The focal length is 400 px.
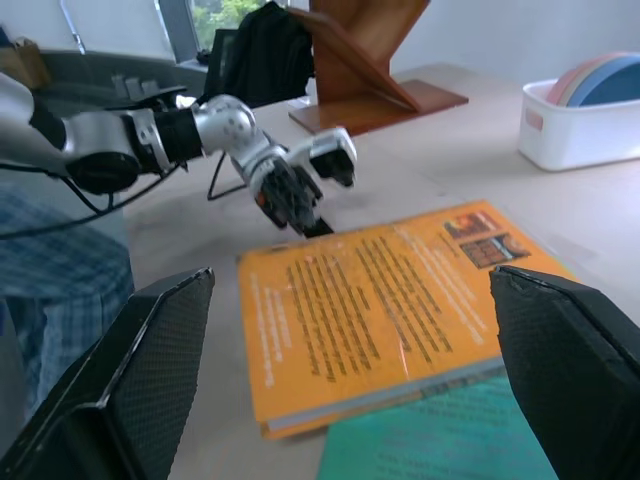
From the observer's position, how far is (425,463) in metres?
0.224

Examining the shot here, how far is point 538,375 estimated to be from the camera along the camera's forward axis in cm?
7.8

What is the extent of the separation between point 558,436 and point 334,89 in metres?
0.706

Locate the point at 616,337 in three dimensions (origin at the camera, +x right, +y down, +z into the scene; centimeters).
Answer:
(5.0, 1.6, 6.4)

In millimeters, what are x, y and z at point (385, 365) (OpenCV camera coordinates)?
(46, 80, 248)

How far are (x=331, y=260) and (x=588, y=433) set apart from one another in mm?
263

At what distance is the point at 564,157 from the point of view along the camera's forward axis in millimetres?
455

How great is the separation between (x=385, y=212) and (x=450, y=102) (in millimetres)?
318

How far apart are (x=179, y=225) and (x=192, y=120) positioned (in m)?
0.137

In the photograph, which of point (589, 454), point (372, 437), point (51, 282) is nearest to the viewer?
point (589, 454)

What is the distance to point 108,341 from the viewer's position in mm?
66

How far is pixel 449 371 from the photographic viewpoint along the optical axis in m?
0.244

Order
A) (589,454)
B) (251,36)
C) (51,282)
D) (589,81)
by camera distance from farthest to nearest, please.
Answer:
(251,36) → (51,282) → (589,81) → (589,454)

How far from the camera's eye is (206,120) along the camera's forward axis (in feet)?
1.320

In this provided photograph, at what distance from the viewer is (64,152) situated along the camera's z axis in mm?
359

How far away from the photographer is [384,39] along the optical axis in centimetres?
59.4

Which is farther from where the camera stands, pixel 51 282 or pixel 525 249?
pixel 51 282

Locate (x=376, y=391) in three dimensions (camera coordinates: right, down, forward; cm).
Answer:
(3.9, 9.3, 23.8)

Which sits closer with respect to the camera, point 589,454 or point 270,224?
point 589,454

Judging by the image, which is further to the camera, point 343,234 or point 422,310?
point 343,234

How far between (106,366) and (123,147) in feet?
1.191

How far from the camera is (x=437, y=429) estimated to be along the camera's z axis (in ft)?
0.779

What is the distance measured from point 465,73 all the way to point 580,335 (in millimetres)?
853
